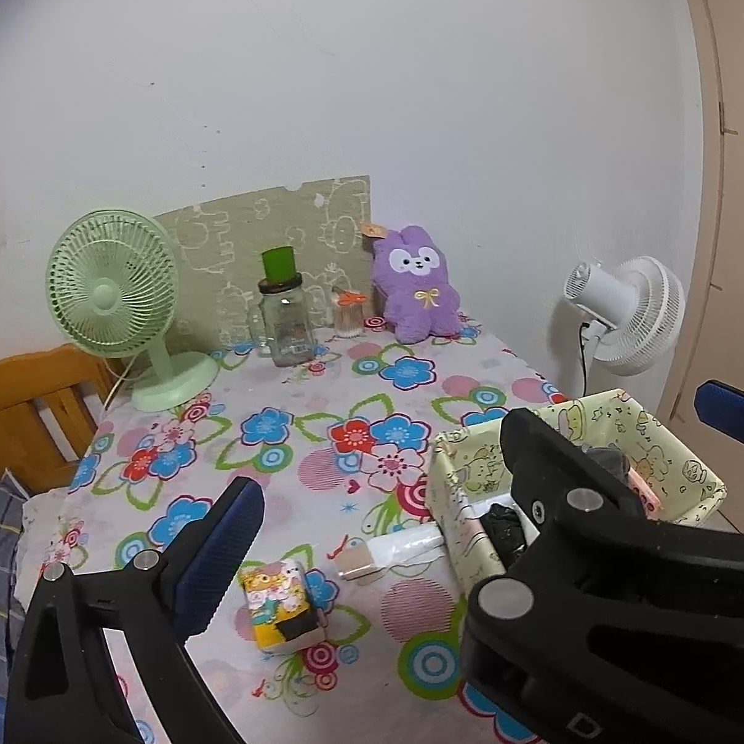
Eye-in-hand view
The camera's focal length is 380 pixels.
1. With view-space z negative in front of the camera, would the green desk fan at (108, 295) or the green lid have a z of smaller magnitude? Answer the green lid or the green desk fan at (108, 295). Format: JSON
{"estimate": "the green desk fan"}
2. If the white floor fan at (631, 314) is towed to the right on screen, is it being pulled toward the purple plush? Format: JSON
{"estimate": "no"}
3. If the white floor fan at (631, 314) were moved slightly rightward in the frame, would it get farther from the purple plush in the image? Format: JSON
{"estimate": "yes"}
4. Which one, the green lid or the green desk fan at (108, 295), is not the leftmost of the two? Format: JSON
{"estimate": "the green lid"}
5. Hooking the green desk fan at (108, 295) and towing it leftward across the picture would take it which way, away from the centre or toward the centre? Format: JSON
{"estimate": "away from the centre"}
